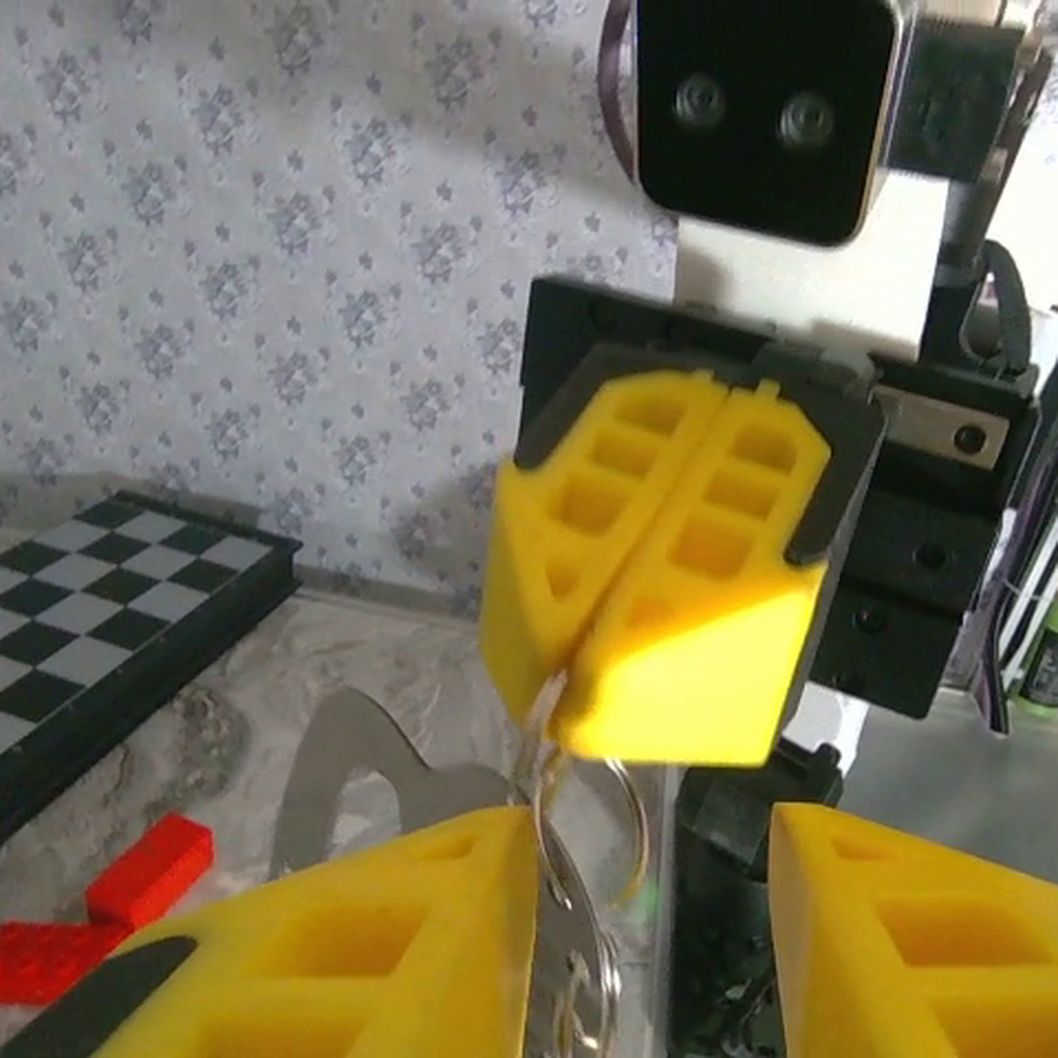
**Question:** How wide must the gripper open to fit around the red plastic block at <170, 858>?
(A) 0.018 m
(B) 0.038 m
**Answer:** B

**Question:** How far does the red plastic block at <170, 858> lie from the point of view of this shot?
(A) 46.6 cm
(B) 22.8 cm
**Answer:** A

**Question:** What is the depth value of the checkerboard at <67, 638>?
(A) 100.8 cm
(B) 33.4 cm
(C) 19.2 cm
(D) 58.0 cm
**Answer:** D

